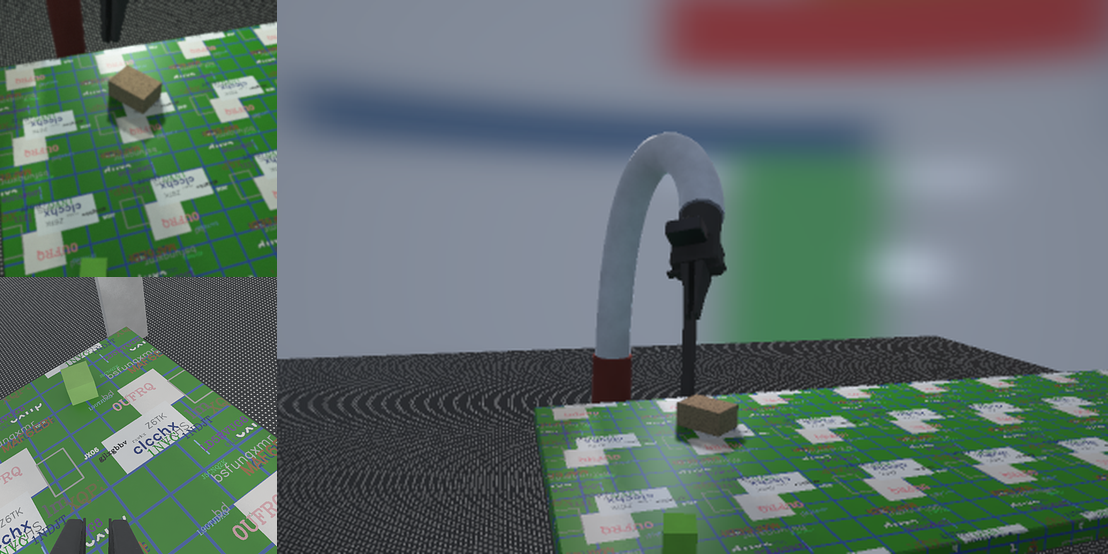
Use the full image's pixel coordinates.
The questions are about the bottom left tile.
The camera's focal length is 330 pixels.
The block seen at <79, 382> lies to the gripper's left.
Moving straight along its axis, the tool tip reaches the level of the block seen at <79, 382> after 29.5 cm.
